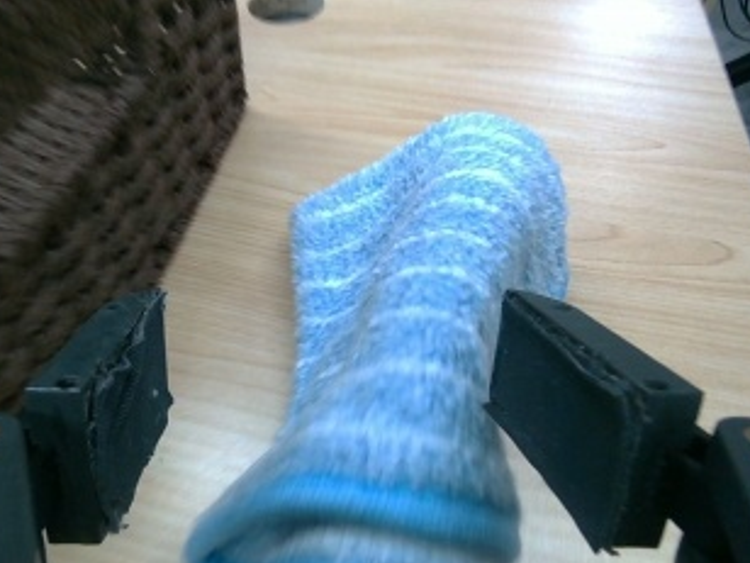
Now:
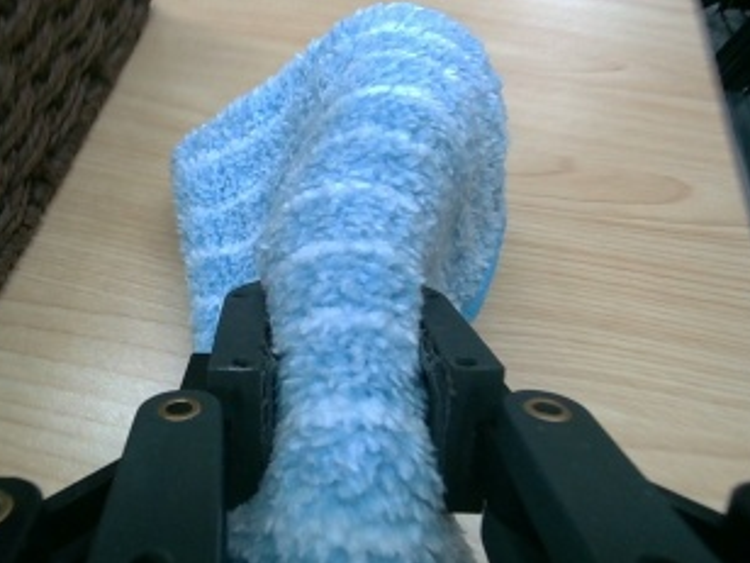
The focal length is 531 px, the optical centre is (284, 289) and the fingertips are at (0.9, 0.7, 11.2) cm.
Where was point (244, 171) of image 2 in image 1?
[349, 228]
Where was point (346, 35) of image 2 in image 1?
[437, 135]
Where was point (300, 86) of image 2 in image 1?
[400, 170]
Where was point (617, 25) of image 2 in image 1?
[656, 109]
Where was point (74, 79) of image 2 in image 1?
[190, 167]
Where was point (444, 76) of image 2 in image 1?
[511, 163]
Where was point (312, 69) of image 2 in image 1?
[410, 159]
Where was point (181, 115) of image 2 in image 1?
[273, 193]
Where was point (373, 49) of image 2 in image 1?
[458, 146]
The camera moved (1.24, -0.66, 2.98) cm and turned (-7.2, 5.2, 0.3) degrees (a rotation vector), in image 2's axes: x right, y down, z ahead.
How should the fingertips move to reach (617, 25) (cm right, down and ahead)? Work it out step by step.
Same point in image 1: (656, 109)
Lens distortion: small
Corrected for the turn = (656, 109) rotated by (7.2, -5.2, -0.3) degrees = (604, 42)
Parallax in y = 42 - 25 = 17 px
Pixels from centre = 42 - 289 = -247 px
Depth = (focal length * move down - pixels from centre * move ahead) / parallax = (531 * (-0.66) - (-247) * 2.98) / 17 = (-350.46 - (-736.06)) / 17 = 385.6 / 17 = 22.7 cm
Right of the camera ~ 14.4 cm
Down from the camera ~ -11.4 cm
Offset = (right, down, depth) - fingertips = (14.4, -11.4, 22.7) - (0.9, 0.7, 11.2) = (13.5, -12.1, 11.5) cm
Would closing now pinch that exact spot? no
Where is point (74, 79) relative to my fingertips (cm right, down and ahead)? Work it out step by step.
Same point in image 1: (190, 167)
Lens distortion: small
Corrected for the turn = (190, 167) rotated by (7.2, -5.2, -0.3) degrees = (134, 91)
Parallax in x = 134 - 74 = 60 px
Pixels from centre = 134 - 284 = -150 px
Depth = (focal length * move right - pixels from centre * move ahead) / parallax = (531 * 1.24 - (-150) * 2.98) / 60 = (658.44 - (-447)) / 60 = 1105.44 / 60 = 18.4 cm
Right of the camera = (x - centre x) * depth / focal length = (74 - 284) * 18.4 / 531 = -7.3 cm
Down from the camera = (y - centre y) * depth / focal length = (79 - 289) * 18.4 / 531 = -7.3 cm
Offset = (right, down, depth) - fingertips = (-7.3, -7.3, 18.4) - (0.9, 0.7, 11.2) = (-8.2, -8.0, 7.2) cm
Would closing now pinch that exact spot? no
